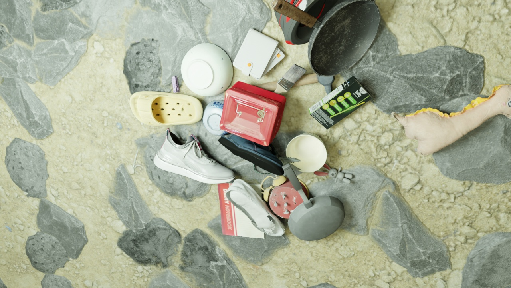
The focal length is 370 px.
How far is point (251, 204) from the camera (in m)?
1.119
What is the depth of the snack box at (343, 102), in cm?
98.4
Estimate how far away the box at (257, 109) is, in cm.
101.2
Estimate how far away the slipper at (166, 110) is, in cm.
111.9
